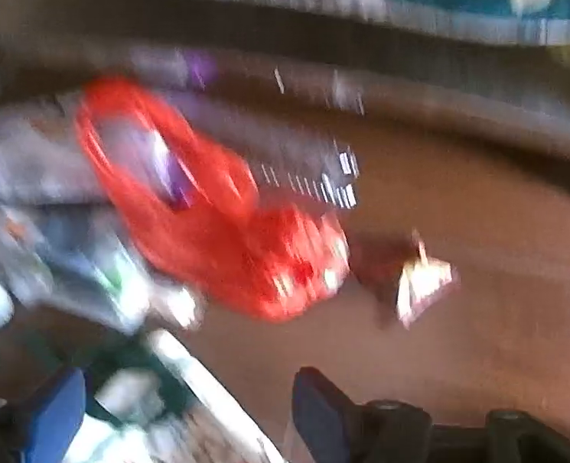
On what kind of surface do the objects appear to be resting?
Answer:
A brown, wood-like surface
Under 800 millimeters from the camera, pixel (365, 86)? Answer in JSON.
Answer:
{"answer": true}
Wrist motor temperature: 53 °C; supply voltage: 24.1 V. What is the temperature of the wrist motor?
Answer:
The wrist motor temperature is 53 °C.
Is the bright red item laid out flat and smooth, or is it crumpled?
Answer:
Crumpled
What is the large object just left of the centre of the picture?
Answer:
A red plastic bag
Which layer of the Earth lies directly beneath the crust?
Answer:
The mantle lies directly beneath the Earth's crust.
